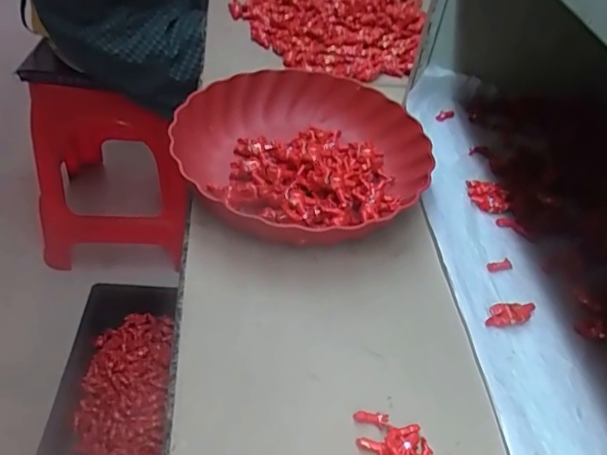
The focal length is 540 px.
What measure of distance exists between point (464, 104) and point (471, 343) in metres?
0.301

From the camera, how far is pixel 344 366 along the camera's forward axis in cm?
40.1

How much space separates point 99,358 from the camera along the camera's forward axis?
1.118 m

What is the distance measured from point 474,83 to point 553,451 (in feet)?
1.299

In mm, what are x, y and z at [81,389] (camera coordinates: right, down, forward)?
(-443, 324, 1080)

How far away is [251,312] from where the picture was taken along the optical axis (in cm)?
42.6

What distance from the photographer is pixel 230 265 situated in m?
0.454

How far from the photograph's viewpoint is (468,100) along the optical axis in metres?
0.605

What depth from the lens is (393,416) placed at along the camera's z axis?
377 millimetres

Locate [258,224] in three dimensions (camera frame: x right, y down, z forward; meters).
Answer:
(-0.036, -0.002, 0.443)

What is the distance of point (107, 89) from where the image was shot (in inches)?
38.60

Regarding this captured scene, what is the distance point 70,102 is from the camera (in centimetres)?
105.0

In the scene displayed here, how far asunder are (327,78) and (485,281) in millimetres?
278

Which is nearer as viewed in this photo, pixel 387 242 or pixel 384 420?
pixel 384 420

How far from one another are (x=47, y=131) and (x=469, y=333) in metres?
1.114

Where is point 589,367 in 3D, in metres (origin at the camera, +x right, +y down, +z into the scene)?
(0.212, 0.104, 0.401)

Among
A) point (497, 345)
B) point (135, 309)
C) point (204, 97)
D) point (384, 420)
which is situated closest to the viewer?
point (384, 420)

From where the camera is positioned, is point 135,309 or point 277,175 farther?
point 135,309

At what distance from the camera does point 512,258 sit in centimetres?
47.5

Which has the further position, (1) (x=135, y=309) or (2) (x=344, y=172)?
(1) (x=135, y=309)

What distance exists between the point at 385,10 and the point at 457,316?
1.614 ft

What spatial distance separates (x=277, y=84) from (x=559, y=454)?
16.80 inches

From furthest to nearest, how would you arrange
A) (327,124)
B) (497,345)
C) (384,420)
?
(327,124)
(497,345)
(384,420)
